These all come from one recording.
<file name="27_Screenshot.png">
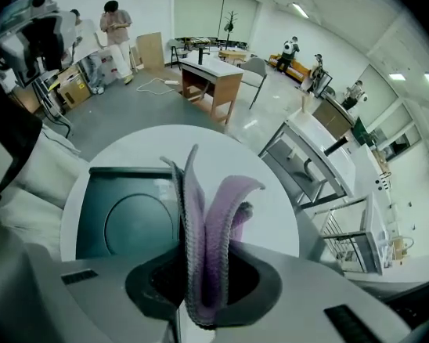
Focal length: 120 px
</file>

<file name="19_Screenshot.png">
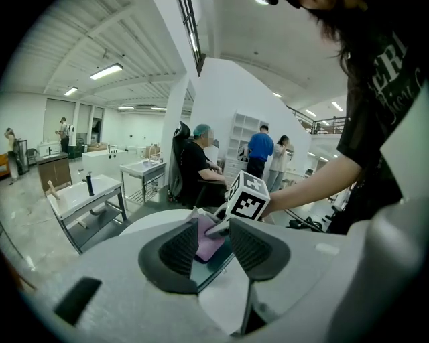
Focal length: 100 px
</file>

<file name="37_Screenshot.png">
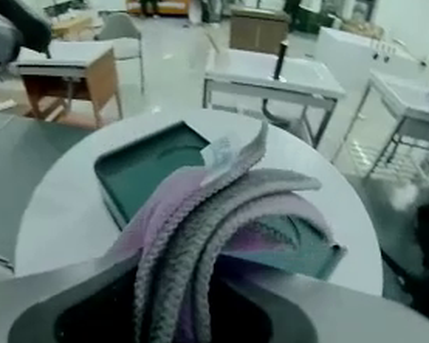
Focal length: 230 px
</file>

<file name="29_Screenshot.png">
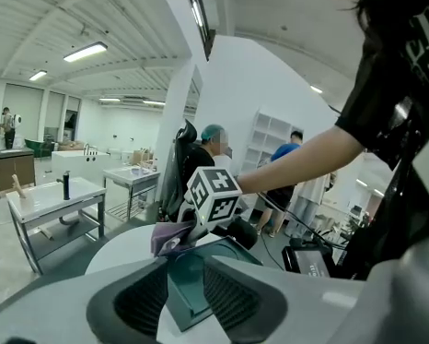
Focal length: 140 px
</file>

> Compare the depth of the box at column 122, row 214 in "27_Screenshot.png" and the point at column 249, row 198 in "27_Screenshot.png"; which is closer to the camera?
box at column 122, row 214 in "27_Screenshot.png"
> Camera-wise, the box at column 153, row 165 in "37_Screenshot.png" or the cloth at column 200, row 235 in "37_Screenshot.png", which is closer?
cloth
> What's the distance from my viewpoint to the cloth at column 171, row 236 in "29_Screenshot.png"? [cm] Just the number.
28.2
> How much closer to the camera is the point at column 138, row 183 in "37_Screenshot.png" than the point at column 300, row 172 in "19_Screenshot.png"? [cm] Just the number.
262.2
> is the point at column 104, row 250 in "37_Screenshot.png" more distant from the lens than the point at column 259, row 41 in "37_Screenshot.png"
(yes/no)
no
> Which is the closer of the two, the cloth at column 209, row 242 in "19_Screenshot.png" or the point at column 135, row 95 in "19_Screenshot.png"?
cloth at column 209, row 242 in "19_Screenshot.png"
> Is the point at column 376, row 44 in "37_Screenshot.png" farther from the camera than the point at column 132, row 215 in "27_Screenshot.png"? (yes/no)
yes
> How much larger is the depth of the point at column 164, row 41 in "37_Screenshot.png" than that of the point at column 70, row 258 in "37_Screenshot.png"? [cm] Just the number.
336.1
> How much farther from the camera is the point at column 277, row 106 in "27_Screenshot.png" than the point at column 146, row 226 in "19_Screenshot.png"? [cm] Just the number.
195.0
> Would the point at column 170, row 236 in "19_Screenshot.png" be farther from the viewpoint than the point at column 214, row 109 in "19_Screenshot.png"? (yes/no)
no
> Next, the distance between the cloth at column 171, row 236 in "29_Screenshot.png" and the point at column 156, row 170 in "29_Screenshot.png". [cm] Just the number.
184.7
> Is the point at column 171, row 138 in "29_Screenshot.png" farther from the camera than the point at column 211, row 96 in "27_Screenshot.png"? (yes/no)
yes
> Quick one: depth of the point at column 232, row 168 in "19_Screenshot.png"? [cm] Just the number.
235.7
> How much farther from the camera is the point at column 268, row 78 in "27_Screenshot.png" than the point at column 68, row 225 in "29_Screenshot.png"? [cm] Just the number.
222.8
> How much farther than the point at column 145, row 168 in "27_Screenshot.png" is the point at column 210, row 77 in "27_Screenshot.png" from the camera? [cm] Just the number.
83.1
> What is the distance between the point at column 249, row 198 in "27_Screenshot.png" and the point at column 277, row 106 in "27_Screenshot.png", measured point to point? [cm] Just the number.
284.4
